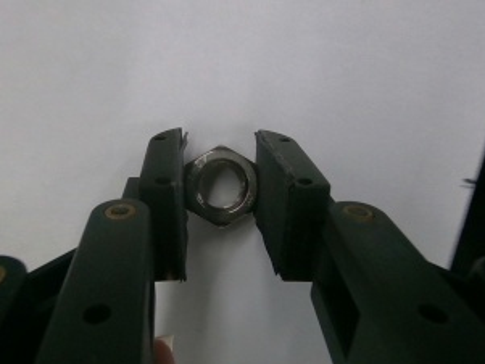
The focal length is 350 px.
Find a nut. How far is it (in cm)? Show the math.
Pixel: (219, 160)
Opposite edges: (221, 147), (221, 226)
Apparent size = 226 - 147 = 79 px
True size ~ 2.2 cm
Distance from the camera = focal length * true size / apparent size = 350 * 2.2 / 79 = 9.7 cm
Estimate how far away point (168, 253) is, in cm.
8.5
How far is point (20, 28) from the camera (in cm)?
11.4
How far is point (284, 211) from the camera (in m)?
0.08
